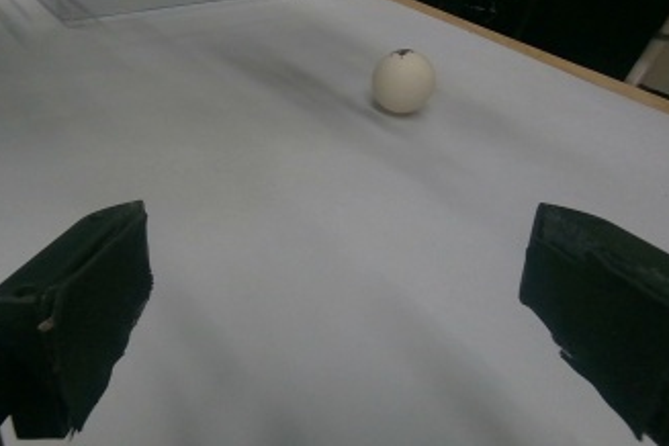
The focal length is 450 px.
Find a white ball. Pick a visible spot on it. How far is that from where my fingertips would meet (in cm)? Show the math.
Where the fingertips would meet: pixel (324, 226), depth ≈ 11.2 cm
White ball: pixel (404, 78), depth ≈ 27.1 cm
Ahead = object depth - fingertip depth = 27.1 - 11.2 = 15.9 cm
Right of the fingertips ≈ 6.1 cm
Down from the fingertips ≈ -8.0 cm
Distance = √(ahead² + right² + down²) = √(15.9² + 6.1² + (-8.0)²) = 18.8 cm
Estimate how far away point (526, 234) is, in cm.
21.7
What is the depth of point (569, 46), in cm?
150.3
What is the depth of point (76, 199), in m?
0.202
